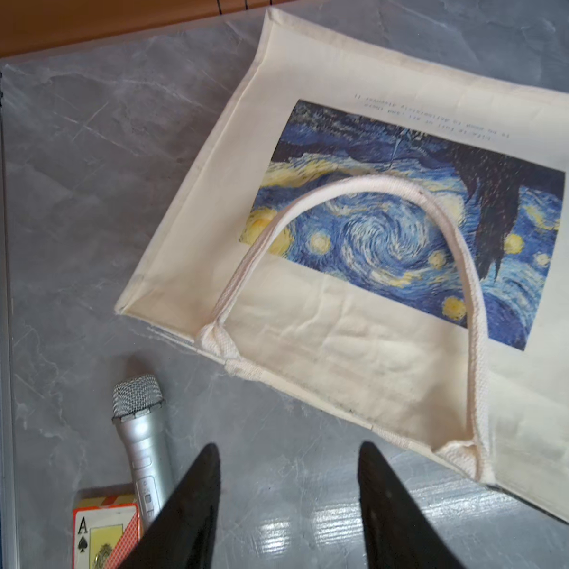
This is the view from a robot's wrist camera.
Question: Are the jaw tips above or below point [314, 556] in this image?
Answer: above

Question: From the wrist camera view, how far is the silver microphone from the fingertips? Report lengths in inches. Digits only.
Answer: 10.3

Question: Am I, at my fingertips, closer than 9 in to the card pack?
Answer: no

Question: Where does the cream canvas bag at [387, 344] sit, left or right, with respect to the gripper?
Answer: right

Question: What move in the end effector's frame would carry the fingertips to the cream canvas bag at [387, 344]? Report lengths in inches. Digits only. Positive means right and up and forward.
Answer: [2.7, -2.2, 4.9]

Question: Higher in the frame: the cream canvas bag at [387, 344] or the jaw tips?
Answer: the cream canvas bag at [387, 344]

